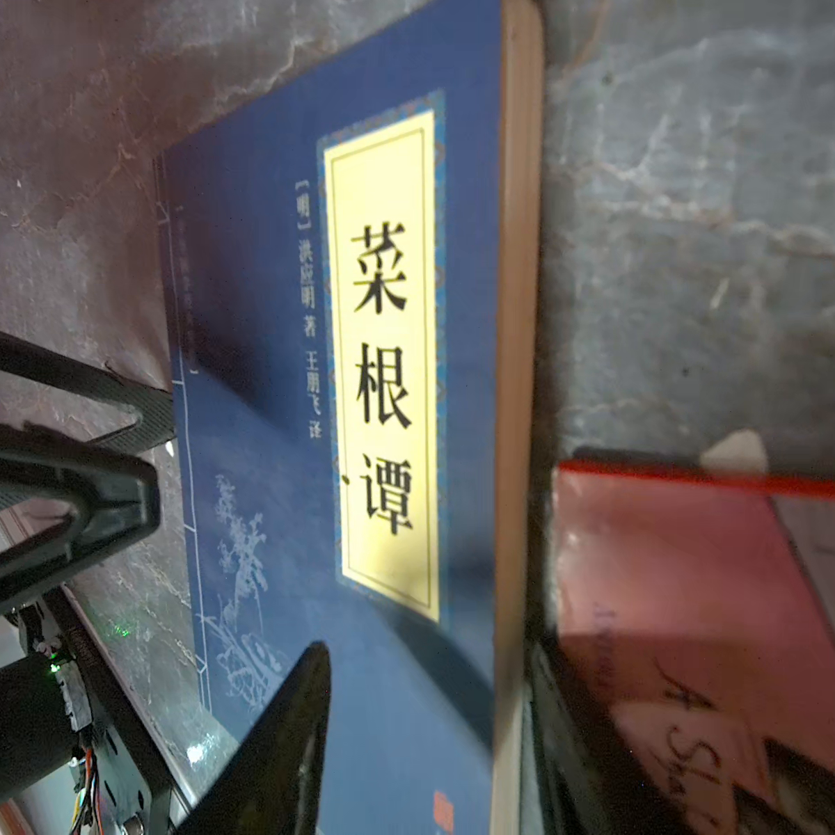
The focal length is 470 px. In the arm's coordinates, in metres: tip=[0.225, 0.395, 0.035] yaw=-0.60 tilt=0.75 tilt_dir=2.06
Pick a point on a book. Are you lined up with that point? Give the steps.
Book: at (351, 201)
Where the gripper would land if it went straight down: (440, 655)
Error right in the image ~ -0.024 m
Error up in the image ~ 0.089 m
Image right, in the arm's axes = (cos(yaw), sin(yaw)) = (cos(-0.60), sin(-0.60)) = (0.825, -0.565)
Image up, in the arm's axes = (-sin(yaw), cos(yaw)) = (0.565, 0.825)
Move = error right * image right + error up * image up = -0.024 * (0.825, -0.565) + 0.089 * (0.565, 0.825) = (0.030, 0.087) m
New position = tip + move = (0.225, 0.395) + (0.030, 0.087) = (0.255, 0.482) m
Length of the move = sqrt(0.030**2 + 0.087**2) = 0.092 m
Lined up (within 0.02 m)? 0.092 >= 0.02, so no
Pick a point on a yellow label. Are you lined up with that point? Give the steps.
Yellow label: at (378, 166)
Where the gripper would land if it went straight down: (440, 655)
Error right in the image ~ -0.015 m
Error up in the image ~ 0.094 m
Image right, in the arm's axes = (cos(yaw), sin(yaw)) = (cos(-0.60), sin(-0.60)) = (0.825, -0.565)
Image up, in the arm's axes = (-sin(yaw), cos(yaw)) = (0.565, 0.825)
Move = error right * image right + error up * image up = -0.015 * (0.825, -0.565) + 0.094 * (0.565, 0.825) = (0.041, 0.086) m
New position = tip + move = (0.225, 0.395) + (0.041, 0.086) = (0.266, 0.481) m
Length of the move = sqrt(0.041**2 + 0.086**2) = 0.095 m
Lined up (within 0.02 m)? 0.095 >= 0.02, so no
